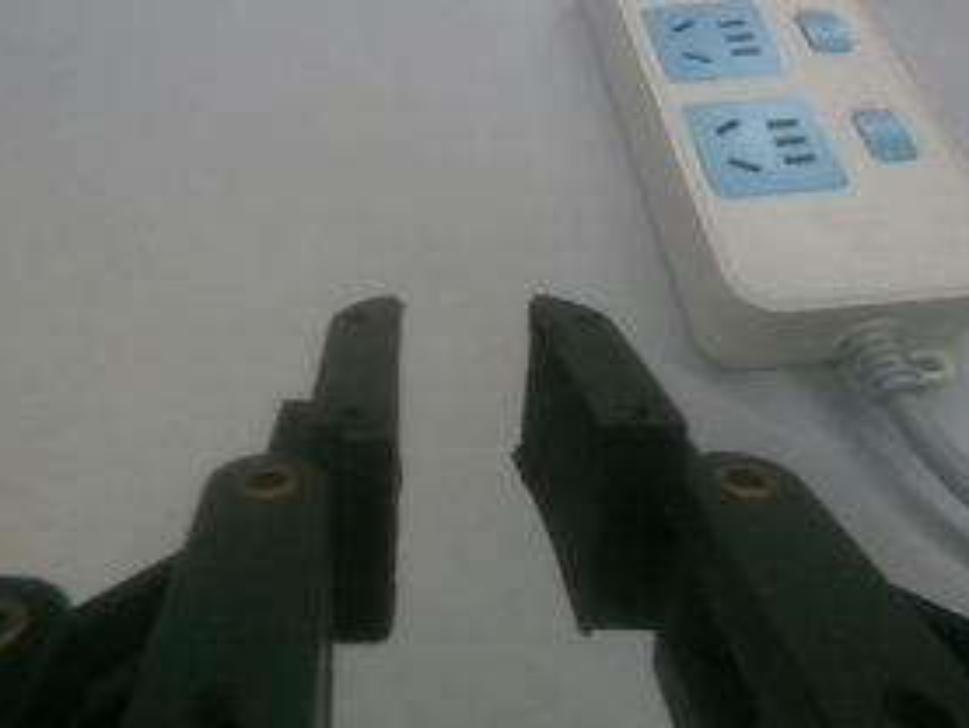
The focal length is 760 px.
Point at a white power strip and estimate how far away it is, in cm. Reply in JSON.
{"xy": [781, 117], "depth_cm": 20.0}
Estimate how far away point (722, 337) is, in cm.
18.5
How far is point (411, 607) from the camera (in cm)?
16.6
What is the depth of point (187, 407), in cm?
19.5
